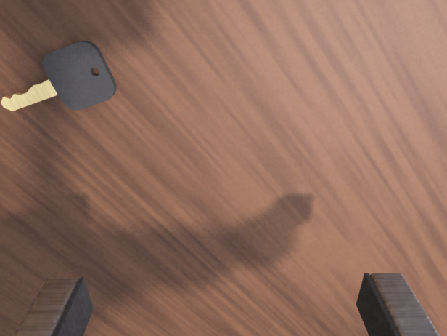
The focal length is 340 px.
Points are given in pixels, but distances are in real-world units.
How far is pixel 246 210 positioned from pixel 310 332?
0.118 meters

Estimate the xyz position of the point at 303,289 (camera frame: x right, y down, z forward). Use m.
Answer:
(0.053, 0.080, 0.223)

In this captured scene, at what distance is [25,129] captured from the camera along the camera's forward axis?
17.3cm

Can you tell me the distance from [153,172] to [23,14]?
0.304 ft

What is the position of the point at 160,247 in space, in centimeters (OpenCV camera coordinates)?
(-3.9, 4.9, 20.9)

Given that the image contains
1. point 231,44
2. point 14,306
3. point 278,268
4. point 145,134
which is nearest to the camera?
point 231,44

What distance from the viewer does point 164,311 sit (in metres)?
0.237

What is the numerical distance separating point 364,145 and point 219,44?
0.089m

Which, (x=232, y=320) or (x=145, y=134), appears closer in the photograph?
(x=145, y=134)

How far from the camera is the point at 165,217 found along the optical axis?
0.649ft

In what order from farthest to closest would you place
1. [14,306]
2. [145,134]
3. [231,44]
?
[14,306]
[145,134]
[231,44]

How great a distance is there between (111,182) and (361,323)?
0.196 m

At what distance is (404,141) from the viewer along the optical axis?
170 mm

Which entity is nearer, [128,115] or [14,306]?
[128,115]

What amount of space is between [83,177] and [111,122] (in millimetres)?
39

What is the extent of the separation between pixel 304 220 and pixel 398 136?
6.8 centimetres

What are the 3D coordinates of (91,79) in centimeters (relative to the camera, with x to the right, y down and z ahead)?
(-6.2, -4.1, 15.6)

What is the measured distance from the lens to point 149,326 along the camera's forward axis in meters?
0.245

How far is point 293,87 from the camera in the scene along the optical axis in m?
0.159

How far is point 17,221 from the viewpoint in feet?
0.664

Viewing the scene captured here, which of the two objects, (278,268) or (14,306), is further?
(14,306)

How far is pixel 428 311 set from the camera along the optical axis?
22.9cm

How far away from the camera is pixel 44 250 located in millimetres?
213
